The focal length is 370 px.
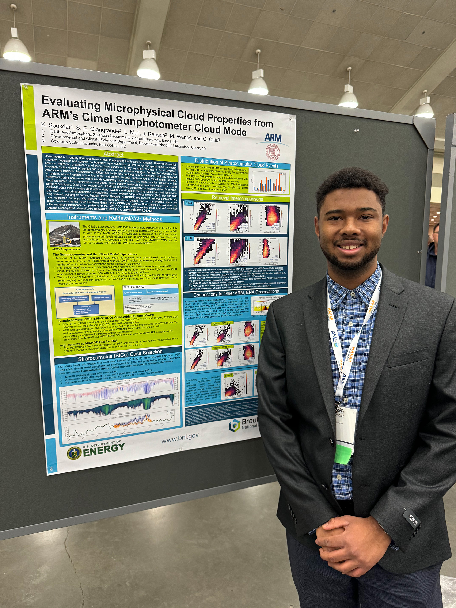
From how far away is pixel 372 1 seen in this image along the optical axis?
559cm

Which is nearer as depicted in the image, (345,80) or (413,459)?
(413,459)

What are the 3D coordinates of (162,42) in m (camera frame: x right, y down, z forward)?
(-1.06, -4.20, 5.86)

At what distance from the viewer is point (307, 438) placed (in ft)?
3.98

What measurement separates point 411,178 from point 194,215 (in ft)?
3.37

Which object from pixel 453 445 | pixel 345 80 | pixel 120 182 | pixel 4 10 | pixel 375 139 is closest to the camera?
pixel 453 445

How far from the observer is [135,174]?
4.28 feet

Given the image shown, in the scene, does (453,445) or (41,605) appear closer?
(453,445)

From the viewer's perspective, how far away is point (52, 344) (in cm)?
127

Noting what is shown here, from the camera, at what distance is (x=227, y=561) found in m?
2.12

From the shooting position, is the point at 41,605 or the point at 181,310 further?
the point at 41,605

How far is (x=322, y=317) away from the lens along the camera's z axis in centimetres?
120

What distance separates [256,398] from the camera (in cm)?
157

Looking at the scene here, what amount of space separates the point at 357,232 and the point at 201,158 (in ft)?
2.13

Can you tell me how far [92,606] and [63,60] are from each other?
726cm

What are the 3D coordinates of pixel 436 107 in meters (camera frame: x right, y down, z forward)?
(4.63, -4.37, 8.12)

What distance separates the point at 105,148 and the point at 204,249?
492mm

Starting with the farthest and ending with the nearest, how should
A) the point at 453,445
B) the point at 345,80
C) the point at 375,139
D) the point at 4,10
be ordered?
the point at 345,80
the point at 4,10
the point at 375,139
the point at 453,445

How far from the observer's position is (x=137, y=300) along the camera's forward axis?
135 cm

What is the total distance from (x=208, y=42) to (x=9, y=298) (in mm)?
6373

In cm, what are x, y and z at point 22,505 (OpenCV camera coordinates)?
(-74, 73, 132)

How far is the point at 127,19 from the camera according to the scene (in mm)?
5488

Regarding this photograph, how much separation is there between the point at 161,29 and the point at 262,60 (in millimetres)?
1875
